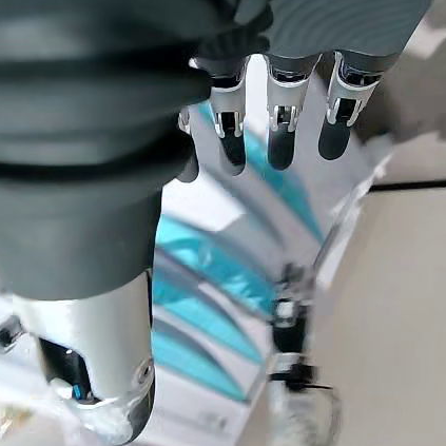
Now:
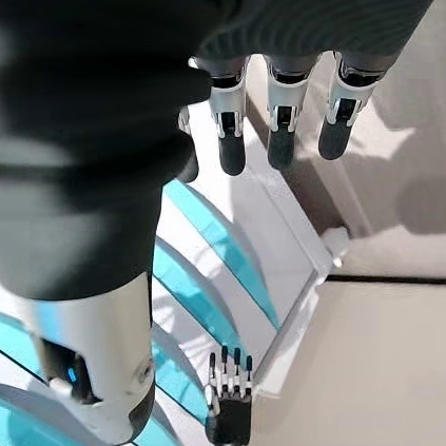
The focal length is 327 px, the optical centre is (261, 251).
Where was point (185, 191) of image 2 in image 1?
hidden
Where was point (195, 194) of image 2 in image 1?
hidden
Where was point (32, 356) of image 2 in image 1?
hidden
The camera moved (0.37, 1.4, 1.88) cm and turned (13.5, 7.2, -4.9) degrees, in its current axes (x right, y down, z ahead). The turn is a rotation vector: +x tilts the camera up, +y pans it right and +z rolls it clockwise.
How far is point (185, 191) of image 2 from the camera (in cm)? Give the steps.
Match in image 1: hidden, so can't triangulate
Depth ≈ 60.0 cm
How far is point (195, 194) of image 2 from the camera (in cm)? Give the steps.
Match in image 1: hidden, so can't triangulate
Depth ≈ 61.4 cm
